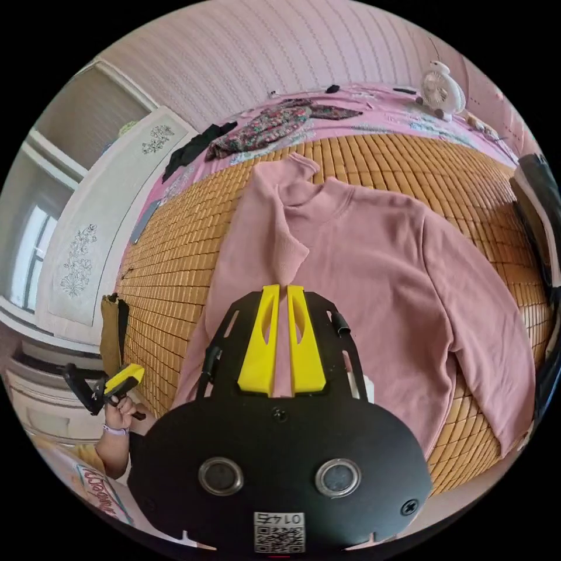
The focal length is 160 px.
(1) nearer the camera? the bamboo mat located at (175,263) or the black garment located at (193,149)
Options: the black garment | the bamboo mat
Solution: the bamboo mat
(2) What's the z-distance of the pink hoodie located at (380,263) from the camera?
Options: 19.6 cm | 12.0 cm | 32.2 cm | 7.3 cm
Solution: 19.6 cm
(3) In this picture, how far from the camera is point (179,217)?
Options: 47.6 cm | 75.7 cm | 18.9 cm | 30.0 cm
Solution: 47.6 cm
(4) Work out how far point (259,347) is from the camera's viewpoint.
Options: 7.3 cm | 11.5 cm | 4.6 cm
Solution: 7.3 cm
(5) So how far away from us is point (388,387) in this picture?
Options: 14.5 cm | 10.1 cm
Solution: 14.5 cm
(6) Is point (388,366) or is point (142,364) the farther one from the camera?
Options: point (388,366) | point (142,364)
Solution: point (142,364)
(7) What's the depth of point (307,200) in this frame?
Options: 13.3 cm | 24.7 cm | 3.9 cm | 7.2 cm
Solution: 24.7 cm
